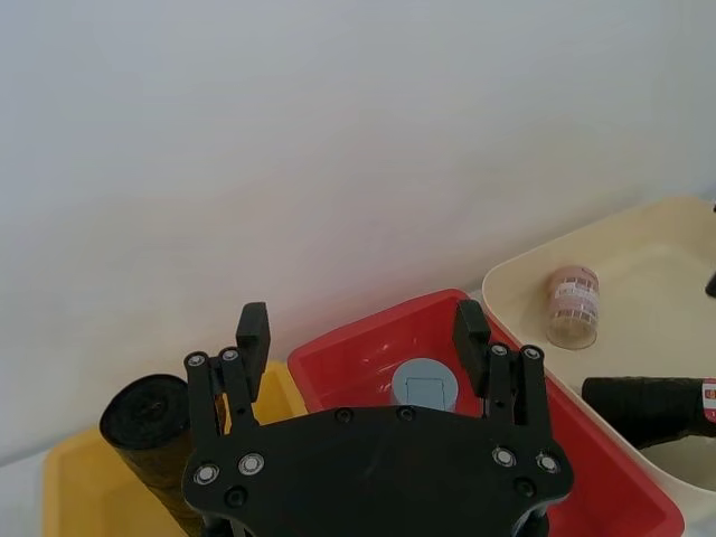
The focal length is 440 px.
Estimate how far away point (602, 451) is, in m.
0.30
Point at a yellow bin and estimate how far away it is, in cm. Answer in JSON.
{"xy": [95, 498], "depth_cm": 34.5}
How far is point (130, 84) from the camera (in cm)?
25.3
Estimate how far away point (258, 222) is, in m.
0.34
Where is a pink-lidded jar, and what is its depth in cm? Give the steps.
Position in the image: (573, 288)
Opposite edges: (572, 349), (574, 265)
Apparent span = sqrt((574 - 572)**2 + (349 - 265)**2) = 84 px
True span ~ 9.6 cm
Distance from the camera = focal length * true span / apparent span = 440 * 9.6 / 84 = 50.3 cm
